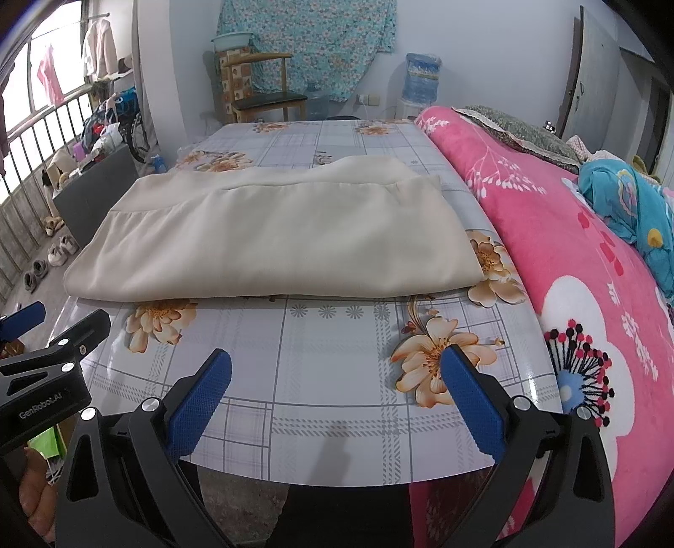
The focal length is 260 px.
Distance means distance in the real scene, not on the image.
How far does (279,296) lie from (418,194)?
0.677ft

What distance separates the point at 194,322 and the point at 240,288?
0.06m

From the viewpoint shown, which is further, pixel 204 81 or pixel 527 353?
pixel 204 81

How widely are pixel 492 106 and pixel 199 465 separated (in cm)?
244.4

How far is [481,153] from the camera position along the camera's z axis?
0.44m

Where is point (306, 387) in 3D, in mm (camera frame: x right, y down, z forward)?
(-21, 83, 186)

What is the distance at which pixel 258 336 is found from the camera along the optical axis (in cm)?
21.4

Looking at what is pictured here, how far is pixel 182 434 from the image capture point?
0.06 m

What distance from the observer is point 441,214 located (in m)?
0.28

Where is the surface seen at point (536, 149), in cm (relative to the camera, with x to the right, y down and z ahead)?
(60.3, -38.5, 52.5)

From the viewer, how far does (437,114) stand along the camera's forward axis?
0.65m

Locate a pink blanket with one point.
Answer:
[590, 261]

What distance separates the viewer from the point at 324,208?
0.874 feet

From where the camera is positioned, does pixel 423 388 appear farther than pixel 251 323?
No

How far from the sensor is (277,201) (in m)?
0.27

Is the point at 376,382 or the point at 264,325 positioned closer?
the point at 376,382

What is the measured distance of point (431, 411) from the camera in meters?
0.17

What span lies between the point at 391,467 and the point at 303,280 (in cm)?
16.4
